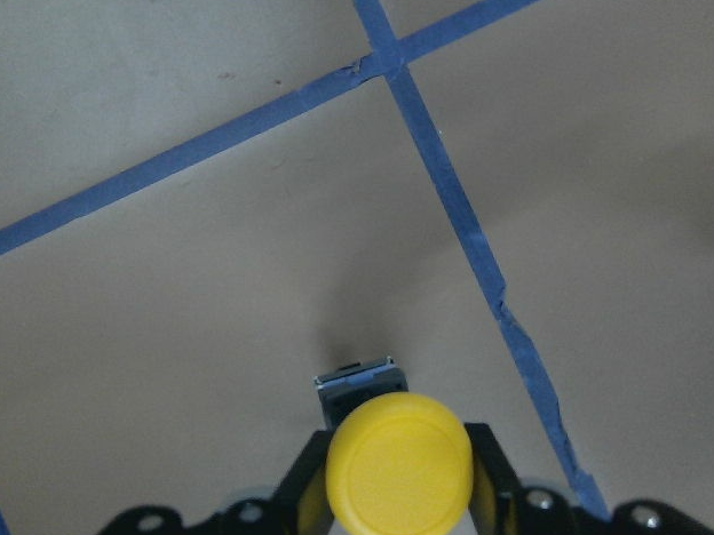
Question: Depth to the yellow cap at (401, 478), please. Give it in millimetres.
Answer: around 137 mm

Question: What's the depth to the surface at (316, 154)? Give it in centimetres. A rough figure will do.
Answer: around 22 cm

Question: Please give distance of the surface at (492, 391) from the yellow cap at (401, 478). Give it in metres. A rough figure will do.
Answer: around 0.09 m

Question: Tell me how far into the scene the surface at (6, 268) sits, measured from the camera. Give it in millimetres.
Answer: around 230 mm

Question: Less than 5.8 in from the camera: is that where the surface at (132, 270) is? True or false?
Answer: false

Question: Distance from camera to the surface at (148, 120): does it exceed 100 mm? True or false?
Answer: true

